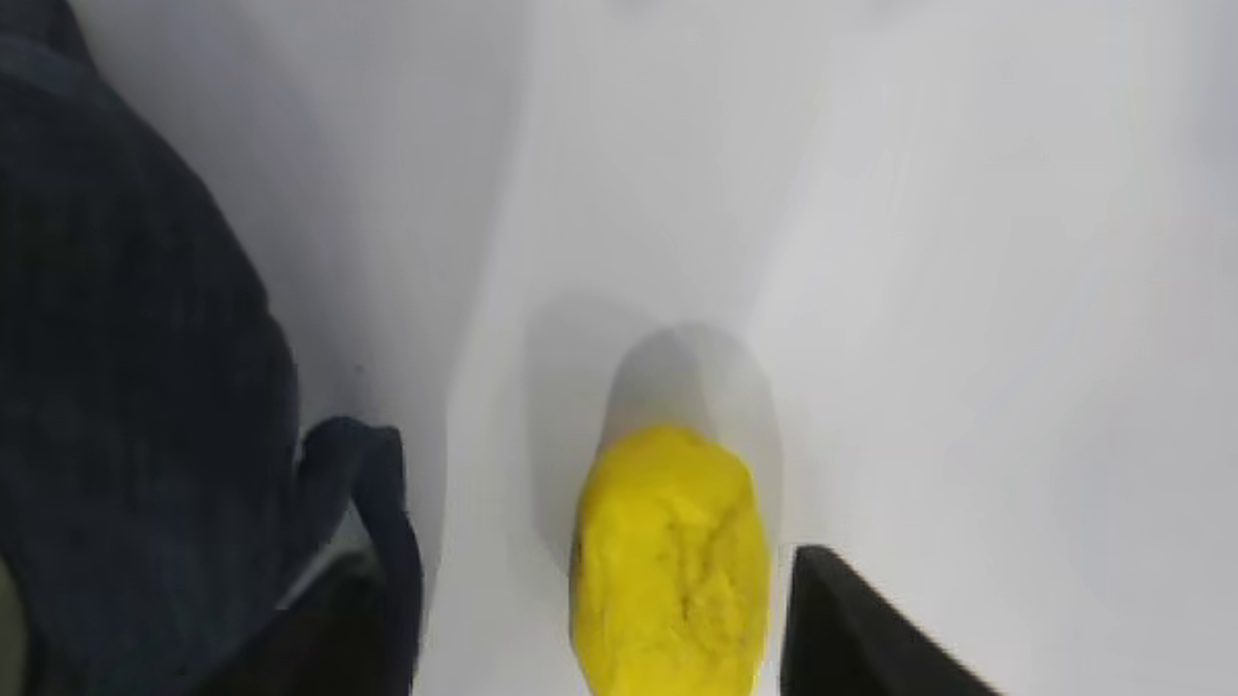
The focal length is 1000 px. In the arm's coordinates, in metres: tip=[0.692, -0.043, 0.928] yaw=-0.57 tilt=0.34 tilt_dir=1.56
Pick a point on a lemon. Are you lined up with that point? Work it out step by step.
Lemon: pixel (674, 573)
Going straight down, the gripper lands at: (658, 449)
Error right in the picture ≈ 0.005 m
Error up in the picture ≈ -0.025 m
Picture right, in the arm's axes = (cos(yaw), sin(yaw)) = (cos(-0.57), sin(-0.57)) = (0.842, -0.540)
Picture up, in the arm's axes = (-sin(yaw), cos(yaw)) = (0.540, 0.842)
Move = error right × picture right + error up × picture up = 0.005 × (0.842, -0.540) + (-0.025) × (0.540, 0.842) = (-0.009, -0.024) m
Goal = tip + move = (0.692, -0.043) + (-0.009, -0.024) = (0.683, -0.067) m
Length of the move = √((-0.009)² + (-0.024)²) = 0.026 m
Lined up (within 0.02 m)? 0.026 ≥ 0.02, so no
